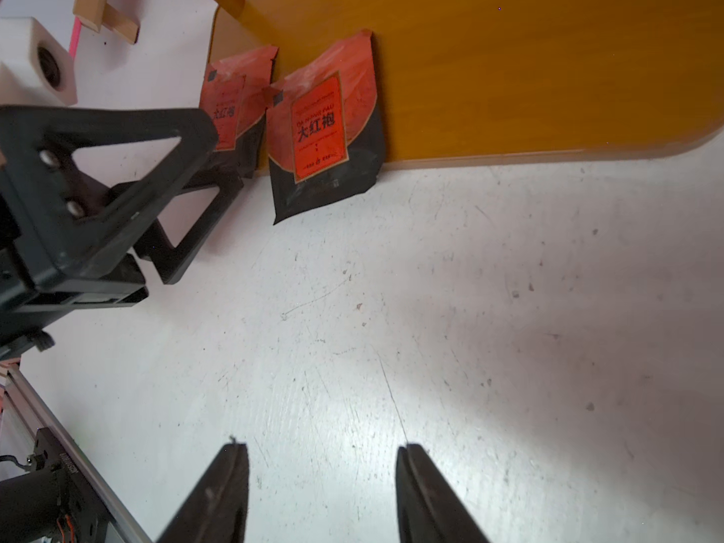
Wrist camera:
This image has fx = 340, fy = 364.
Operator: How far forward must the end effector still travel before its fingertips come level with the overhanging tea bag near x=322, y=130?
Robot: approx. 14.9 cm
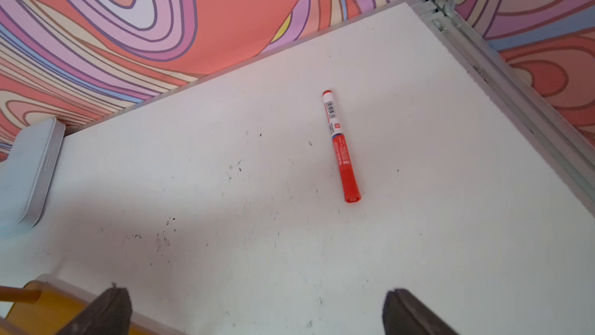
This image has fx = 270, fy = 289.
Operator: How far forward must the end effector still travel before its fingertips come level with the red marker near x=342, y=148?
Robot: approx. 21.8 cm
